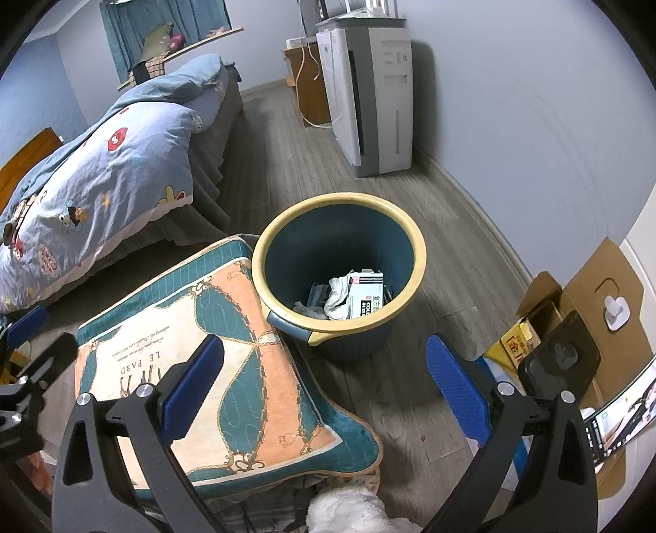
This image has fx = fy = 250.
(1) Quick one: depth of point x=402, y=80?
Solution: about 24.2 inches
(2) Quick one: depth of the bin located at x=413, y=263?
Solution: about 13.5 inches
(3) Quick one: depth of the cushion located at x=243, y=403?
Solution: about 11.0 inches
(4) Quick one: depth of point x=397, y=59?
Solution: about 21.8 inches
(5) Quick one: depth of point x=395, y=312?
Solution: about 11.6 inches
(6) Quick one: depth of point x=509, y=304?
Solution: about 20.6 inches
